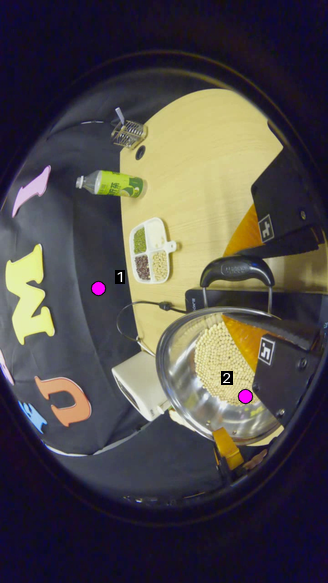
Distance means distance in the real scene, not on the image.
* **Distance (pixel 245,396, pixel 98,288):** 60.6 cm
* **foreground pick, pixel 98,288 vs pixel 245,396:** pixel 245,396
